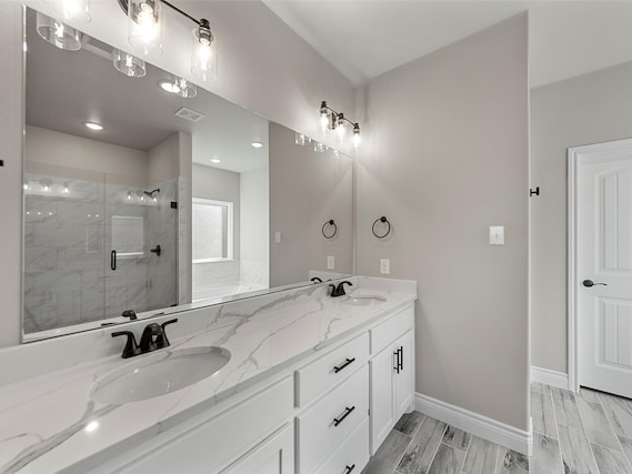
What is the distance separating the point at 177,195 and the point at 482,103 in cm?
194

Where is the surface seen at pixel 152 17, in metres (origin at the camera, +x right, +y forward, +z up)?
(-0.63, 1.10, 0.85)

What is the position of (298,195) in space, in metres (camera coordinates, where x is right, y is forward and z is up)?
(-0.12, 2.00, 0.29)

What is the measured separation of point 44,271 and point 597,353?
11.7 ft

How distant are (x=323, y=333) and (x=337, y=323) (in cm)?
16

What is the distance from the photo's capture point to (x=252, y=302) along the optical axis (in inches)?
60.8

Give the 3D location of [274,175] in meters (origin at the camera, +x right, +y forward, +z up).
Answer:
(-0.26, 1.82, 0.40)

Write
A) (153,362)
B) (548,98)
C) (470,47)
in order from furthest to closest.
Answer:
(548,98) → (470,47) → (153,362)

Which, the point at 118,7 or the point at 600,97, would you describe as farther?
the point at 600,97

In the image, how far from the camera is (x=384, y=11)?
1733mm

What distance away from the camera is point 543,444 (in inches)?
65.8

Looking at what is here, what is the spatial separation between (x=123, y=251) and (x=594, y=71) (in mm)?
3492

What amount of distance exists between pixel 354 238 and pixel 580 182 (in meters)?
1.94

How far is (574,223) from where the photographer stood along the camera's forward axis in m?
2.24

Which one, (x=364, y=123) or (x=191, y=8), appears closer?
(x=191, y=8)

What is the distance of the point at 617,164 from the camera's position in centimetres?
214

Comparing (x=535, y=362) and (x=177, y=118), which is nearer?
(x=177, y=118)

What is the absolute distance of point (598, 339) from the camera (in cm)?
223

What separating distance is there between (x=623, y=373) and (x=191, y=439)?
10.2ft

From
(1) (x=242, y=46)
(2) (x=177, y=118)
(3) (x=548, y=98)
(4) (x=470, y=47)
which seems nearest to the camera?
(2) (x=177, y=118)

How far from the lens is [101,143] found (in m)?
1.12

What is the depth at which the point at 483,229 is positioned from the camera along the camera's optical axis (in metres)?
1.79

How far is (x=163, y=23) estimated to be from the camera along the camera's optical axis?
124 centimetres
